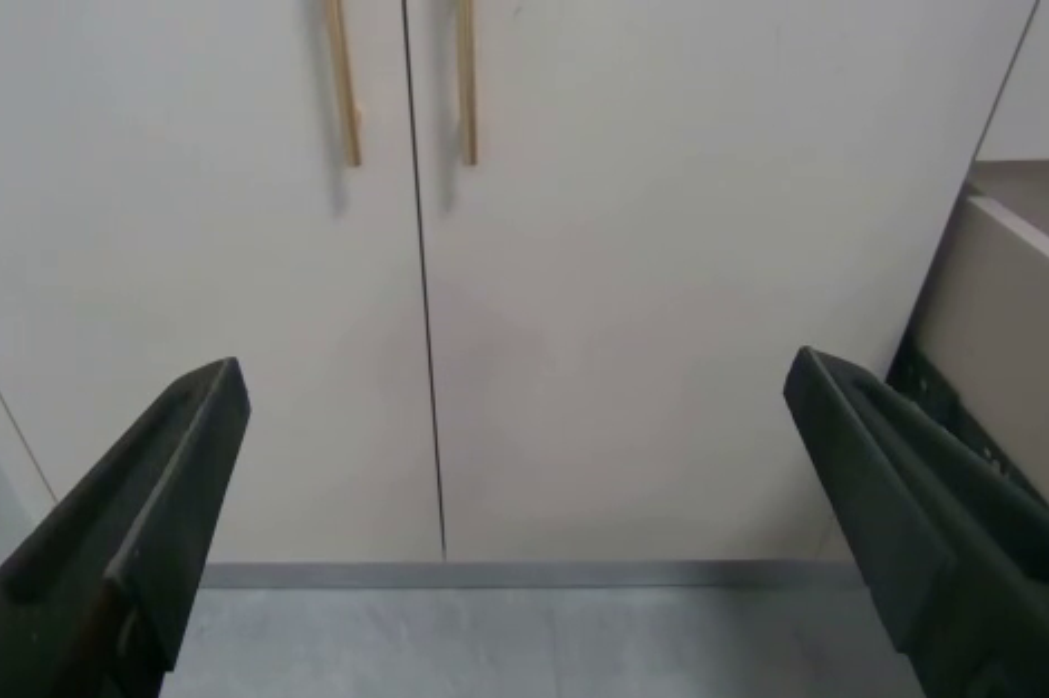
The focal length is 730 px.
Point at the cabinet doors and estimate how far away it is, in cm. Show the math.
Position in the image: (648, 268)
Opposite edges: (427, 279), (920, 279)
Span in the image = 920 - 427 = 493 px
Physical span ≈ 38.8 cm
Distance = focal length · physical span / span in the image = 730 · 38.8 / 493 = 57.5 cm
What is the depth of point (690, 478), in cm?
71.1
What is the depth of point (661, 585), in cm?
88.0
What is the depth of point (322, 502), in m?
0.737
